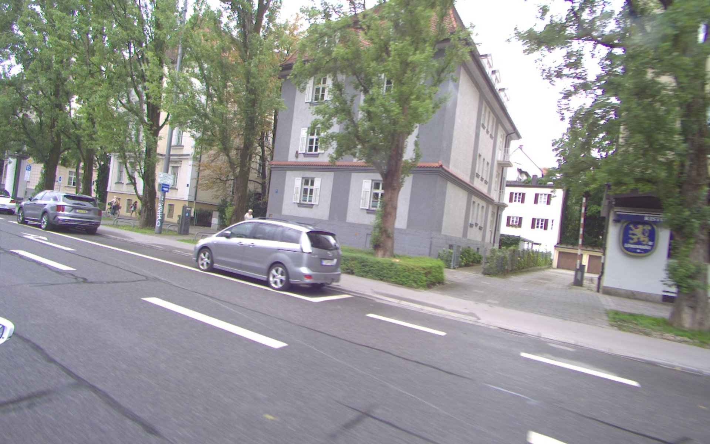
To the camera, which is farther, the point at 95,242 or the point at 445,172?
the point at 445,172

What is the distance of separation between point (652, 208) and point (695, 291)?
7.25 m

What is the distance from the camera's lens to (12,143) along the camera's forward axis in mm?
31404

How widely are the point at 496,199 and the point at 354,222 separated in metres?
15.7

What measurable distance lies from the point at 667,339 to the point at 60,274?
12.9 metres

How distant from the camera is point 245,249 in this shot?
926 cm

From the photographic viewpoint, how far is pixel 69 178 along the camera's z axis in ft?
166

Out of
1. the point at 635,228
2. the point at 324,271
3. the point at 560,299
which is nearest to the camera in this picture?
the point at 324,271

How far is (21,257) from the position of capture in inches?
329

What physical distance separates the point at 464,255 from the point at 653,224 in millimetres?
9315

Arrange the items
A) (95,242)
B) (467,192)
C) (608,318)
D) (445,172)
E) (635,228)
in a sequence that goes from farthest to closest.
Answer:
(467,192)
(445,172)
(635,228)
(95,242)
(608,318)

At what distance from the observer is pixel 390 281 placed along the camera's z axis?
38.6 feet

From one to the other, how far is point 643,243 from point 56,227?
24.7 meters

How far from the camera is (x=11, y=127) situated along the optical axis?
2721 centimetres

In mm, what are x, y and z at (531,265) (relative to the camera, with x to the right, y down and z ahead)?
(14382, 2632, 30009)

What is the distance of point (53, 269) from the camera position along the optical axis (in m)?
7.60

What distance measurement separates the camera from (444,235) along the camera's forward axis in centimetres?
2141

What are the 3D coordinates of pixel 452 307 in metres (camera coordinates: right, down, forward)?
(2.37, 1.80, 9.03)

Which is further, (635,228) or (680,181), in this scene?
(635,228)

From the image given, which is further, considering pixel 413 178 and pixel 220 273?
pixel 413 178

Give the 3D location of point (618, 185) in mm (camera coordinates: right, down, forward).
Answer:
(7798, -1341, 10872)

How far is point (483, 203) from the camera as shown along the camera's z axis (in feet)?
92.0

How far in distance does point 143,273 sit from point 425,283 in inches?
305
